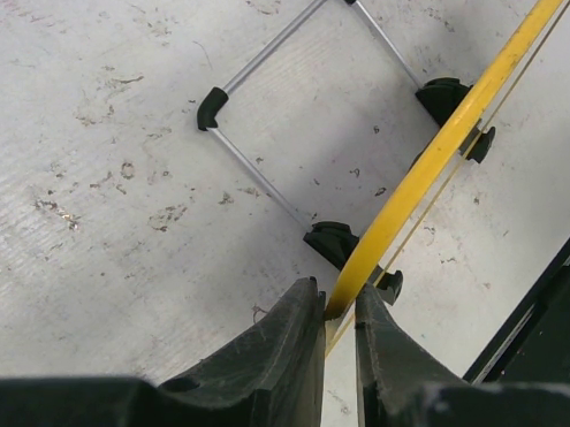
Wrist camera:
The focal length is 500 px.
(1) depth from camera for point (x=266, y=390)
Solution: Somewhere near 6.9 cm.
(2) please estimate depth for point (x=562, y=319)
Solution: Somewhere near 41.8 cm.
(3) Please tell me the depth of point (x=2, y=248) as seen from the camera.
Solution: About 25.5 cm from the camera.
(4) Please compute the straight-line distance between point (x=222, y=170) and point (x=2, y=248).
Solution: Looks like 11.6 cm.
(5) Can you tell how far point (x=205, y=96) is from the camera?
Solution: Point (x=205, y=96) sits about 30.5 cm away.
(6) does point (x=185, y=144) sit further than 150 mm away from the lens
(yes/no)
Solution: Yes.
